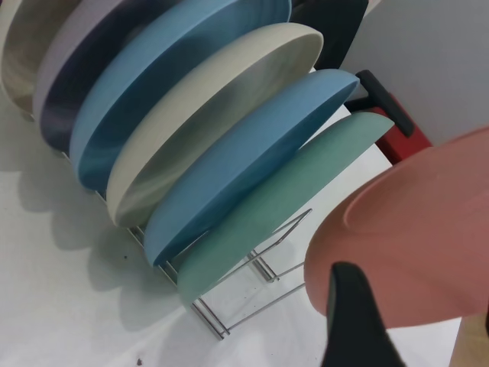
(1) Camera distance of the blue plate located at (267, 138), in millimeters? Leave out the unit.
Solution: 266
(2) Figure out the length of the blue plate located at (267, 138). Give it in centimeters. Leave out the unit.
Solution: 17.8
